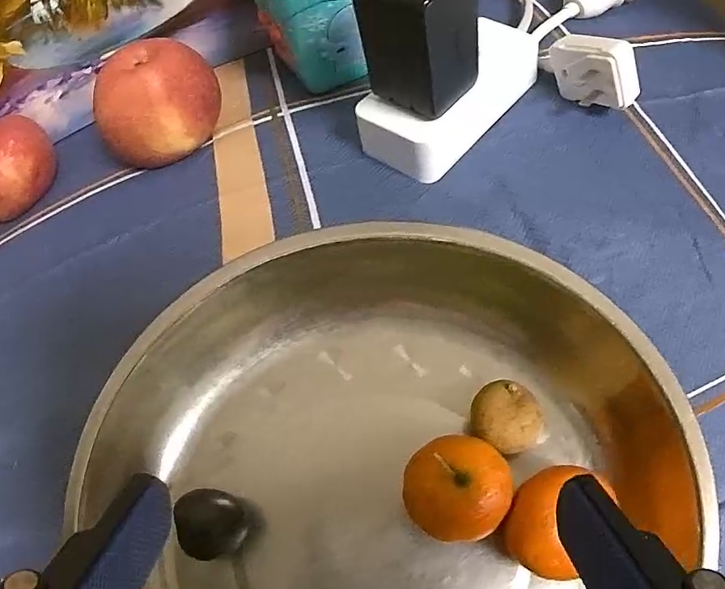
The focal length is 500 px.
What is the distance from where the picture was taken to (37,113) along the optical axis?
0.979 ft

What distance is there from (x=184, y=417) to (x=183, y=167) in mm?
151

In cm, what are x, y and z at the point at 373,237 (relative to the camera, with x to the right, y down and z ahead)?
(0.4, -2.2, 18.9)

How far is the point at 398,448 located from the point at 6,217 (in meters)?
0.298

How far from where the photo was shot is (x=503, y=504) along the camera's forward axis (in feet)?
0.461

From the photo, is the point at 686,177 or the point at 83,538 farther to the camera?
the point at 686,177

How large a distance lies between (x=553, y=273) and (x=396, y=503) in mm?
101

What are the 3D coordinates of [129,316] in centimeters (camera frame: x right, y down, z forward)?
(-11.4, 0.9, 22.3)

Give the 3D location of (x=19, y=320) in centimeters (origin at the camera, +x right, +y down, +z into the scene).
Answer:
(-19.8, 1.1, 23.8)

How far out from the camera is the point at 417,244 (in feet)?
0.612

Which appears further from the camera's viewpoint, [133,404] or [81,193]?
[81,193]

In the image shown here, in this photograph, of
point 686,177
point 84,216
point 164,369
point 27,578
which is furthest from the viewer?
point 84,216

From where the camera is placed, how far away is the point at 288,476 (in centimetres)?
18.0

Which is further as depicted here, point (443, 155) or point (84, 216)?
point (84, 216)

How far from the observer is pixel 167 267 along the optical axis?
23.3cm

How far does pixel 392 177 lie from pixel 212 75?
0.125 meters

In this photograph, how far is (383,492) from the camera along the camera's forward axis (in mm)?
172

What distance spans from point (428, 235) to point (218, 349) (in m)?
0.094

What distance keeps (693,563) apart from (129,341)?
9.79 inches

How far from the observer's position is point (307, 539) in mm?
167

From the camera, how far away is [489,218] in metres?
0.221

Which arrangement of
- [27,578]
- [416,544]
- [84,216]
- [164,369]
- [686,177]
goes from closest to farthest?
1. [27,578]
2. [416,544]
3. [164,369]
4. [686,177]
5. [84,216]

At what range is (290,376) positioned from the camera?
19.8cm
